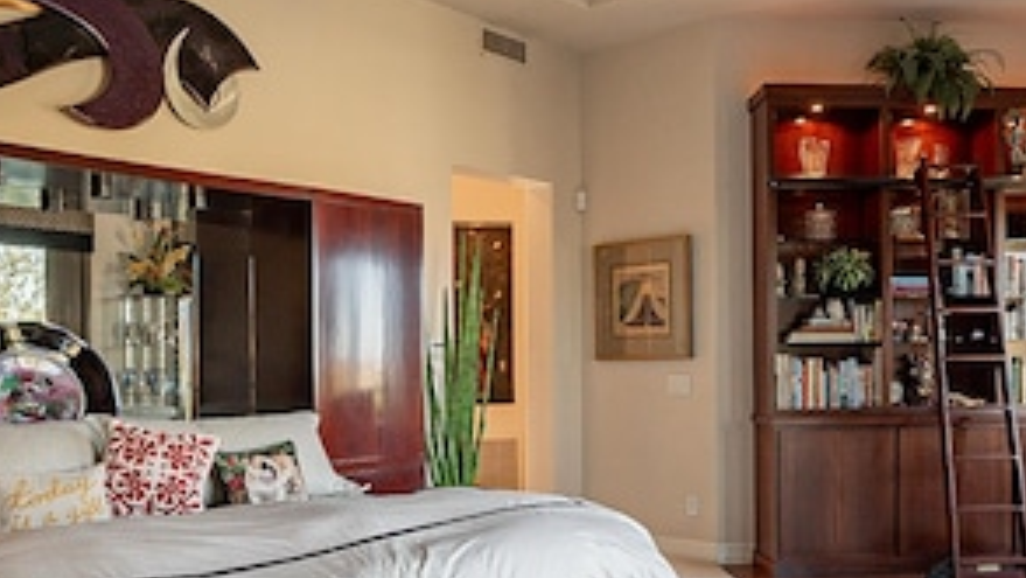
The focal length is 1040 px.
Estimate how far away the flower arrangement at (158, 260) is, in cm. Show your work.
Opposite edges: (158, 223), (158, 297)
True span: about 30.9 cm
Span in the image = 297 - 223 = 74 px
Distance = focal length * true span / span in the image = 1040 * 30.9 / 74 = 434.3 cm
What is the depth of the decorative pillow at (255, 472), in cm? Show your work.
Opposite edges: (215, 483), (302, 468)
True span: about 31.3 cm
Span in the image = sqrt((302 - 215)^2 + (483 - 468)^2) = 88 px
Distance = focal length * true span / span in the image = 1040 * 31.3 / 88 = 369.9 cm
